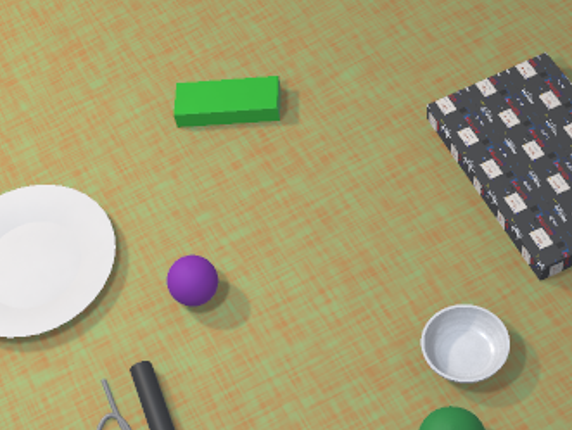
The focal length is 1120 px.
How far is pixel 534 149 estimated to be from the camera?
126.7cm

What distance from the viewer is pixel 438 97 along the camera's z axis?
1.358m

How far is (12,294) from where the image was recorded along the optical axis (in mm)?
1270

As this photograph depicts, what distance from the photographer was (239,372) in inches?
46.68

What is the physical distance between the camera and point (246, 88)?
4.488ft

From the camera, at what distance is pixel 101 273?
125.8 cm
